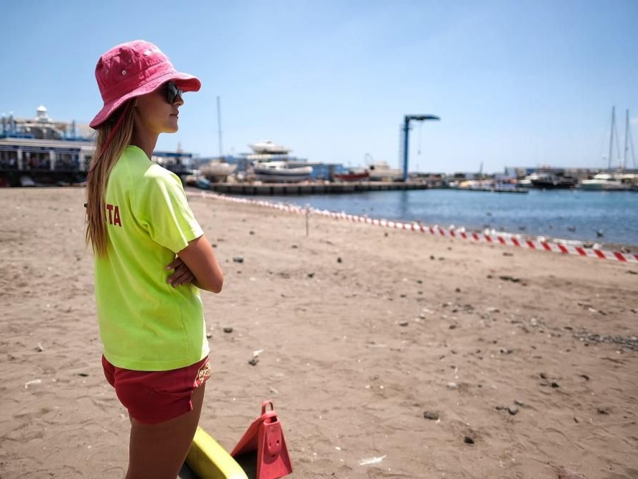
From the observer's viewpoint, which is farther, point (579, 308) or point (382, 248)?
point (382, 248)

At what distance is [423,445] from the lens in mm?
3348

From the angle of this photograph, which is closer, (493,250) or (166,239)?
(166,239)

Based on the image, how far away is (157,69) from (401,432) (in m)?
3.32

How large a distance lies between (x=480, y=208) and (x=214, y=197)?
33.5 m

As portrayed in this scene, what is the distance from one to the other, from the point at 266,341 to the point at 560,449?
3301 millimetres

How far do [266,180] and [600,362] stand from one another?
74520 mm

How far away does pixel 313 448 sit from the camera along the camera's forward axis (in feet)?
10.6

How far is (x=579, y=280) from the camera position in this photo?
10024 millimetres

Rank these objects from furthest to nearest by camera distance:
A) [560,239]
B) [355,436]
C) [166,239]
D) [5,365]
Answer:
[560,239], [5,365], [355,436], [166,239]

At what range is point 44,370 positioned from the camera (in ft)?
13.2

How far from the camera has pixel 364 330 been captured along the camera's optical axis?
5878 mm

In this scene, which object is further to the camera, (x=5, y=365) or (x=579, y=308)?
(x=579, y=308)

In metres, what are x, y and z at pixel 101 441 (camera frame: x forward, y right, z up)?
(3.05, -1.69, -1.57)

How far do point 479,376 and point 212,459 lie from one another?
3.24m

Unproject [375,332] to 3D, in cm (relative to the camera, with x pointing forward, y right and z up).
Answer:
(582, 81, -134)

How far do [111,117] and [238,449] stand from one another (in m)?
2.48

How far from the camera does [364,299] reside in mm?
7365

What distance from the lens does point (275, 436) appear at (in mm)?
2772

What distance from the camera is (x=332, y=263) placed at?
33.8 feet

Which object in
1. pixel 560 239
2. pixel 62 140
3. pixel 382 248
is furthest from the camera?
pixel 62 140

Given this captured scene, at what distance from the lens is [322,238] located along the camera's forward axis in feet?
48.4

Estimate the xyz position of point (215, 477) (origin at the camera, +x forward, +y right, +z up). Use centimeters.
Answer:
(252, -65, -151)
